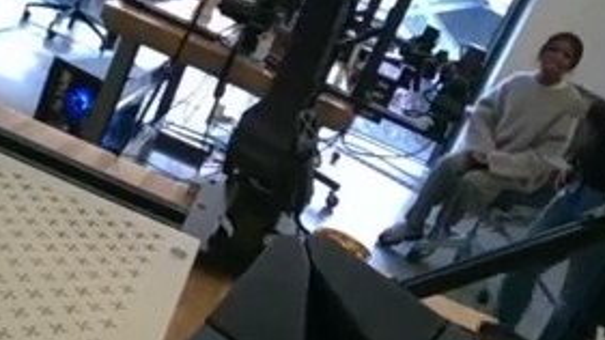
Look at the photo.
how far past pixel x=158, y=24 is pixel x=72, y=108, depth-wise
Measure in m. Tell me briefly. Estimated 0.56 metres.
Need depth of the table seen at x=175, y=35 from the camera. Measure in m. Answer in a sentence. That's 2.04 metres.
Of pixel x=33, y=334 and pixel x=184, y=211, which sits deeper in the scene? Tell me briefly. Pixel x=184, y=211.
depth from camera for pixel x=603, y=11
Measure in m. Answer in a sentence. Its depth is about 4.88 metres.
